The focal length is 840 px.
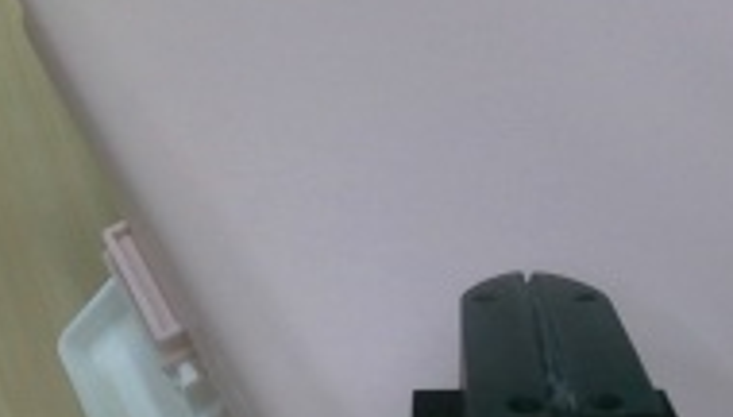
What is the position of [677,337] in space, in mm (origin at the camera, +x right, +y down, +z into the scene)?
(38, 16, 99)

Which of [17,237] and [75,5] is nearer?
[75,5]

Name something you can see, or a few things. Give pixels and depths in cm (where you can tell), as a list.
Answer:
- pink lid (507, 48): 15.9 cm
- latch (144, 388)

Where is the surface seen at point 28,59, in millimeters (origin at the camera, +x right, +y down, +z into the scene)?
(-155, -68, 417)

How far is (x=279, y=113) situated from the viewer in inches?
6.12

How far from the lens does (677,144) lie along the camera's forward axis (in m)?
0.13

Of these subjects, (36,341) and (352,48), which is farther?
(36,341)

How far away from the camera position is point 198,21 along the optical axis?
179mm

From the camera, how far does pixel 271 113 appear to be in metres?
0.16

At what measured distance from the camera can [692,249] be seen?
110 millimetres

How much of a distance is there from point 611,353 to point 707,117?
0.06 meters

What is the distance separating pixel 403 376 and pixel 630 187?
4.6 centimetres

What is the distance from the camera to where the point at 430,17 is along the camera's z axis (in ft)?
0.55

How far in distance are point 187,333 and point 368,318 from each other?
4.0 cm

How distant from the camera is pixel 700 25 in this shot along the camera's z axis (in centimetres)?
14.9

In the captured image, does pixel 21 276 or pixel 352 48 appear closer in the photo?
pixel 352 48

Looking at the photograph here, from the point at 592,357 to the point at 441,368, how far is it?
2.5cm

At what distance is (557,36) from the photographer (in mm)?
159
